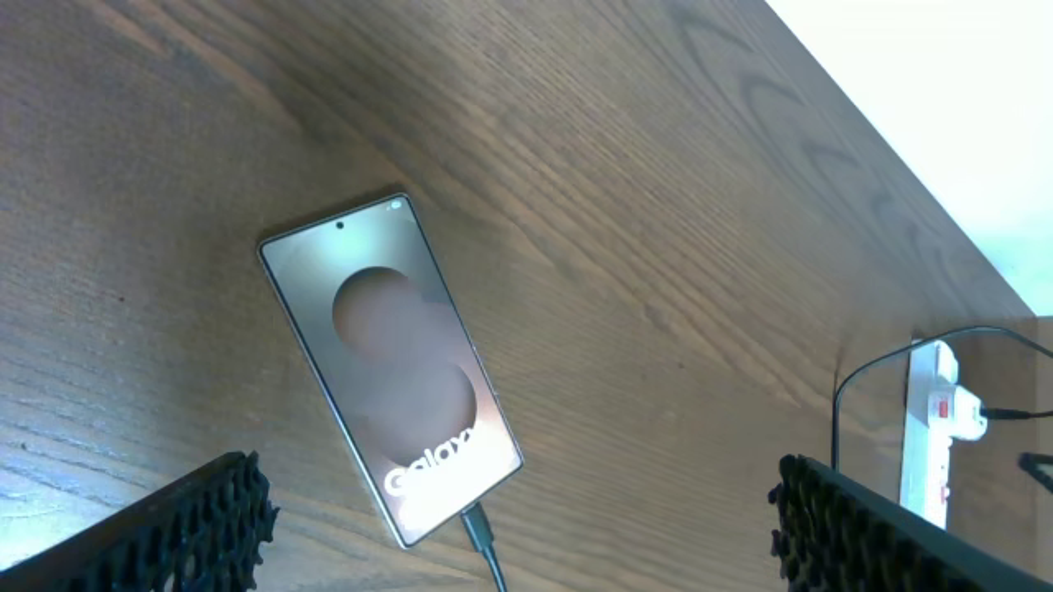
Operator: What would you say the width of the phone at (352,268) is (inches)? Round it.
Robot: 3 inches
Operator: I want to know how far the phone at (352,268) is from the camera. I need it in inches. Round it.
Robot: 10 inches
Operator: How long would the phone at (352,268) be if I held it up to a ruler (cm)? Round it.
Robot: 16 centimeters
